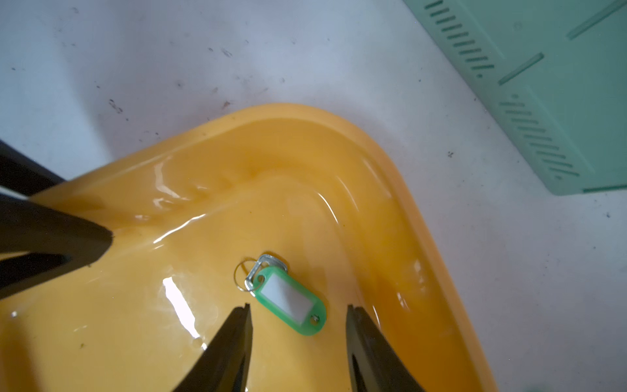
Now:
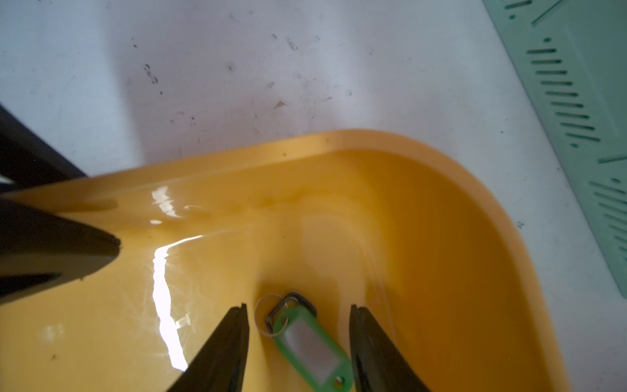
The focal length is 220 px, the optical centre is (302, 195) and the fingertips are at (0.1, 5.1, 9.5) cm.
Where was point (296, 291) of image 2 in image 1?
[270, 255]
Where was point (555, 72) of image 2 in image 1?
[448, 19]
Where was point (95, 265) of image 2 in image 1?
[96, 251]
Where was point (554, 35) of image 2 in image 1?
out of view
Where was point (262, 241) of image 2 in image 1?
[233, 220]
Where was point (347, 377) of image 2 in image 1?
[321, 316]
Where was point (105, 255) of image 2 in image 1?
[101, 241]
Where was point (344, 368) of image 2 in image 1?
[317, 308]
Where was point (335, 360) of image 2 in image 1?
[309, 302]
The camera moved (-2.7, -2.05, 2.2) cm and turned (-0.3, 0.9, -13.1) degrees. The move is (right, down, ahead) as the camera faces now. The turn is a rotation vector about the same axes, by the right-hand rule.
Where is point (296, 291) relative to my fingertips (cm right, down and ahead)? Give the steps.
Match in image 1: (270, 255)
Lens distortion: small
With the camera's turn undone = (270, 255) rotated by (0.3, -0.9, 13.1) degrees = (254, 245)
Shift in y = 245 - 291 = -46 px
Pixels from centre = 245 - 195 = 50 px
Depth = (focal length · move down - pixels from centre · move ahead) / shift = (220 · (-2.05) - 50 · 2.2) / (-46) = (-451 - 110) / (-46) = -561 / (-46) = 12.2 cm
Right of the camera ≈ -0.3 cm
Down from the camera ≈ 5.0 cm
Offset = (right, down, depth) - fingertips = (-0.3, 5.0, 12.2) - (0.1, 5.1, 9.5) = (-0.4, -0.1, 2.7) cm
Would closing now pinch that exact spot? no
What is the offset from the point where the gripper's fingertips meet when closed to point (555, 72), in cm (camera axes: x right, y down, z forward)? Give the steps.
Match in image 1: (448, 19)
Lens distortion: small
With the camera's turn undone = (448, 19) rotated by (0.3, -0.9, 13.1) degrees = (479, 56)
Shift in x = 479 - 555 = -76 px
Pixels from centre = 479 - 302 = 177 px
Depth = (focal length · move right - pixels from centre · move ahead) / shift = (220 · (-2.7) - 177 · 2.2) / (-76) = (-594 - 389.4) / (-76) = -983.4 / (-76) = 12.9 cm
Right of the camera ≈ 14.9 cm
Down from the camera ≈ -6.7 cm
Offset = (right, down, depth) - fingertips = (14.9, -6.7, 12.9) - (0.1, 5.1, 9.5) = (14.8, -11.8, 3.4) cm
Would closing now pinch that exact spot? no
